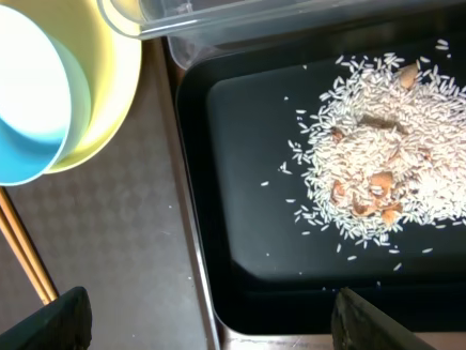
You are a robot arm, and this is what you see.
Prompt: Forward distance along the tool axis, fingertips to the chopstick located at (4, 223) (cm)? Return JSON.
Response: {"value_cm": 20.1}

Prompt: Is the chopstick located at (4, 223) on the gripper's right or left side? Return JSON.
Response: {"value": "left"}

